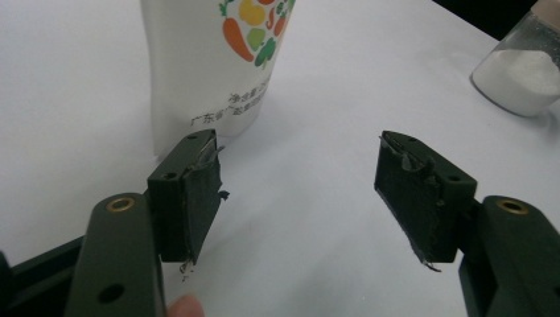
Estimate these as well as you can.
Q1. Compute the depth of the surface at (x=108, y=66) in camera coordinates. In centimeters, please. Use a full sentence.
A1. The distance between the lens and the surface at (x=108, y=66) is 16.4 cm.

Q2. Compute the depth of the surface at (x=538, y=64) in camera coordinates. In centimeters, please. Use a full sentence.
A2. The distance between the lens and the surface at (x=538, y=64) is 26.4 cm.

Q3. Compute the depth of the surface at (x=391, y=37) in camera coordinates. In centimeters, please. Use a full sentence.
A3. The distance between the lens and the surface at (x=391, y=37) is 33.4 cm.

